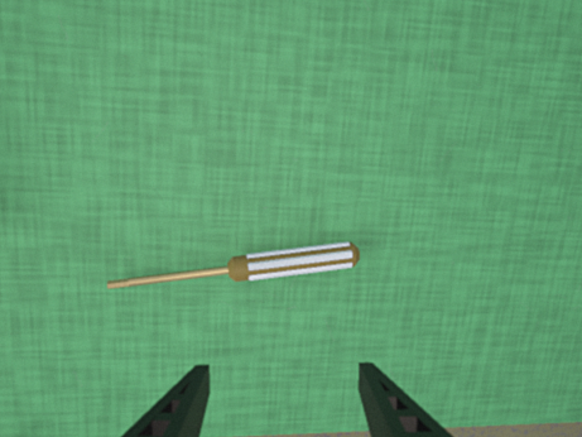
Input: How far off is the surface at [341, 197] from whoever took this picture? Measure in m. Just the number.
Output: 0.254
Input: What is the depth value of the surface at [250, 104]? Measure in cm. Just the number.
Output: 23.6
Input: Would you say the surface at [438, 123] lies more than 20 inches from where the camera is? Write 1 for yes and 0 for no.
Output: 0
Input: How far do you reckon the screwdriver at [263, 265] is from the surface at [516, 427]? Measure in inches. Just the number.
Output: 8.0
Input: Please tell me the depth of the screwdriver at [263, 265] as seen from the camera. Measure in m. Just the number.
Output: 0.242
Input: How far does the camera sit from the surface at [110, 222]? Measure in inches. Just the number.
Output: 9.4
